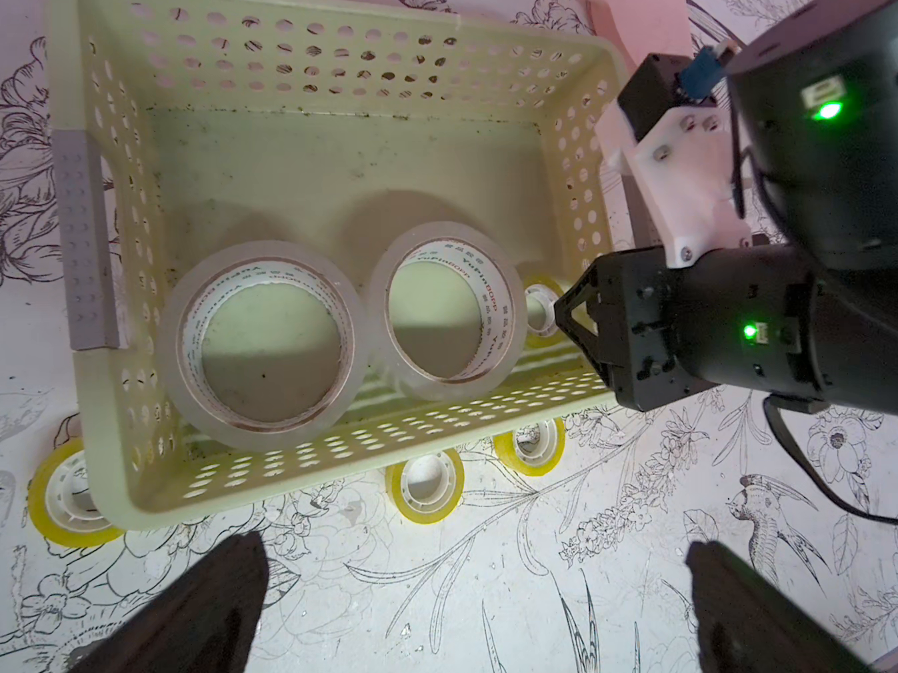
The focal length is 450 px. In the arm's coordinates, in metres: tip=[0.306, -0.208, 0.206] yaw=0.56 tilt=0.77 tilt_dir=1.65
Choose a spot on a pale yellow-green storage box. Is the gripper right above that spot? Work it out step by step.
Pale yellow-green storage box: at (309, 48)
Where the gripper would land: (343, 462)
Offset right in the picture ≈ -0.038 m
Offset up in the picture ≈ 0.213 m
Picture right, in the arm's axes = (cos(yaw), sin(yaw)) = (cos(0.56), sin(0.56)) = (0.847, 0.531)
Picture up, in the arm's axes = (-sin(yaw), cos(yaw)) = (-0.531, 0.847)
Move = offset right * picture right + offset up * picture up = -0.038 * (0.847, 0.531) + 0.213 * (-0.531, 0.847) = (-0.145, 0.160) m
Target = tip + move = (0.306, -0.208) + (-0.145, 0.160) = (0.161, -0.048) m
Distance to move = sqrt((-0.145)^2 + 0.160^2) = 0.216 m
Lined up (within 0.02 m)? 0.216 >= 0.02, so no
